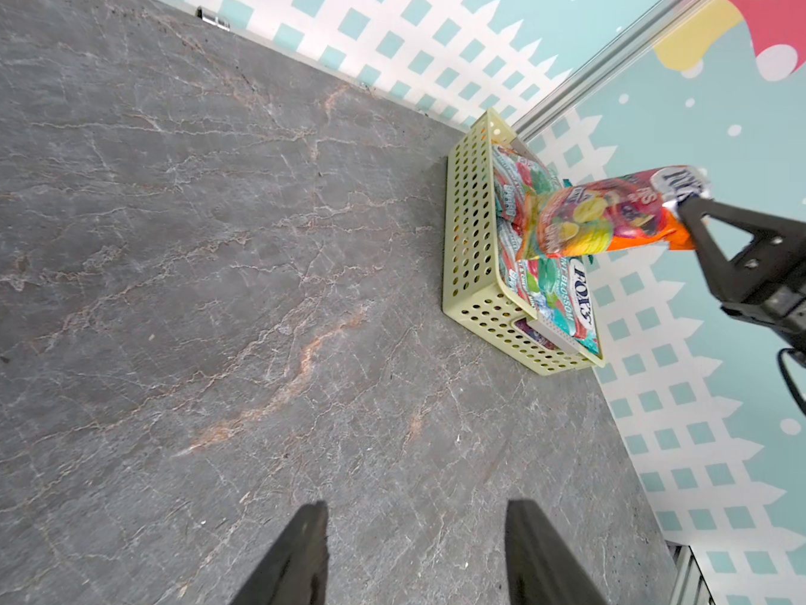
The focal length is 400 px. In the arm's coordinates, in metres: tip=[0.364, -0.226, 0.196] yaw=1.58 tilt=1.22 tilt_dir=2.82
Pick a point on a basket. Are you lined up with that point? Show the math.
Basket: at (483, 304)
Spot straight below the gripper: (180, 574)
Error right in the picture ≈ 0.206 m
Error up in the picture ≈ 0.222 m
Picture right, in the arm's axes = (cos(yaw), sin(yaw)) = (cos(1.58), sin(1.58)) = (-0.009, 1.000)
Picture up, in the arm's axes = (-sin(yaw), cos(yaw)) = (-1.000, -0.009)
Move = error right × picture right + error up × picture up = 0.206 × (-0.009, 1.000) + 0.222 × (-1.000, -0.009) = (-0.224, 0.204) m
New position = tip + move = (0.364, -0.226) + (-0.224, 0.204) = (0.140, -0.022) m
Length of the move = √((-0.224)² + 0.204²) = 0.303 m
Lined up (within 0.02 m)? 0.303 ≥ 0.02, so no
